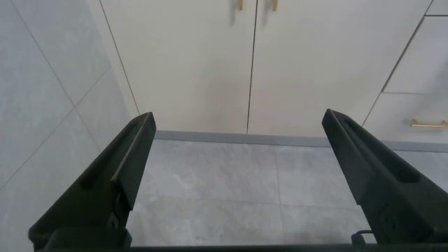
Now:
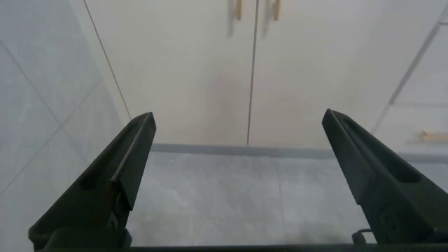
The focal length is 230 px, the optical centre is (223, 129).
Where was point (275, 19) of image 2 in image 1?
[274, 9]
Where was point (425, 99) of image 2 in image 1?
[414, 88]
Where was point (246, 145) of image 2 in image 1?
[246, 133]
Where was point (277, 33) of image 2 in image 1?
[275, 23]
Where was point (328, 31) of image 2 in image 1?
[323, 21]
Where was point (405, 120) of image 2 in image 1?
[396, 109]
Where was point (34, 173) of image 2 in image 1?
[51, 147]
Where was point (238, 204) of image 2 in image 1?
[237, 188]
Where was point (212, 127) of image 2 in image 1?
[213, 114]
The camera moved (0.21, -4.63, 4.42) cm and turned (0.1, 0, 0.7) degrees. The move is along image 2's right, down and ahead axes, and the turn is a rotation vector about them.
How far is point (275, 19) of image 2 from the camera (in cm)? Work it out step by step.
Same point in image 1: (274, 9)
Lens distortion: small
With the camera's turn undone = (274, 9) rotated by (-0.1, 0, -0.7) degrees = (272, 9)
Disparity in y = 9 - 19 = -10 px
Pixels from centre = 9 - 129 = -120 px
Depth = (focal length × move down - pixels from centre × move ahead) / disparity = (230 × (-4.63) - (-120) × 4.42) / (-10) = (-1064.9 - (-530.4)) / (-10) = -534.5 / (-10) = 53.5 cm
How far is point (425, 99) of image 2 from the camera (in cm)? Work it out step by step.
Same point in image 1: (414, 88)
Lens distortion: small
With the camera's turn undone = (414, 88) rotated by (-0.1, 0, -0.7) degrees = (413, 86)
Disparity in y = 86 - 99 = -13 px
Pixels from centre = 86 - 129 = -43 px
Depth = (focal length × move down - pixels from centre × move ahead) / disparity = (230 × (-4.63) - (-43) × 4.42) / (-13) = (-1064.9 - (-190.06)) / (-13) = -874.84 / (-13) = 67.3 cm
